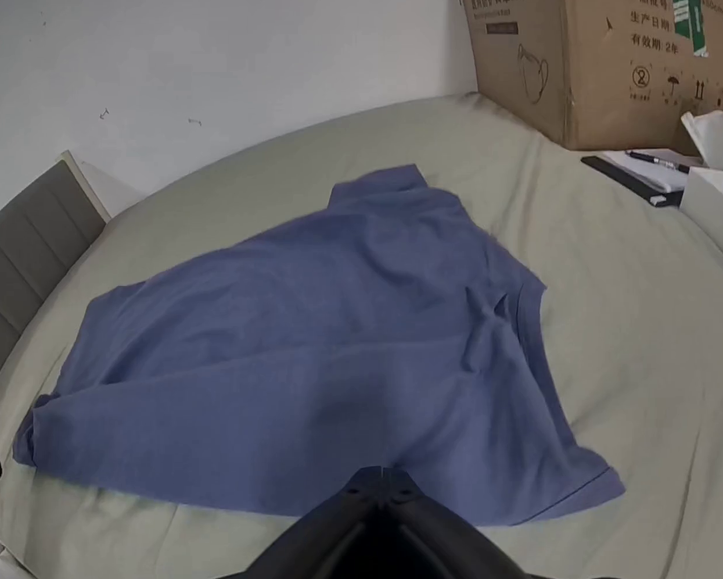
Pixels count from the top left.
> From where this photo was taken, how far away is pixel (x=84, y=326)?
46.0 cm
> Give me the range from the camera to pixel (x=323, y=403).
22.2 cm
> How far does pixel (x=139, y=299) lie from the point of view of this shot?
44.1 cm
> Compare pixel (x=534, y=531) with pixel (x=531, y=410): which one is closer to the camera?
Pixel (x=534, y=531)
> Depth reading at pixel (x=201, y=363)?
29.5 cm
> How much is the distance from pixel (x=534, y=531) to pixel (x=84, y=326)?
68.6 cm
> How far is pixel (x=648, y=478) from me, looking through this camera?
12.4 cm
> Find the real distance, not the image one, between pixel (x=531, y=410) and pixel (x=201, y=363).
28.8 cm
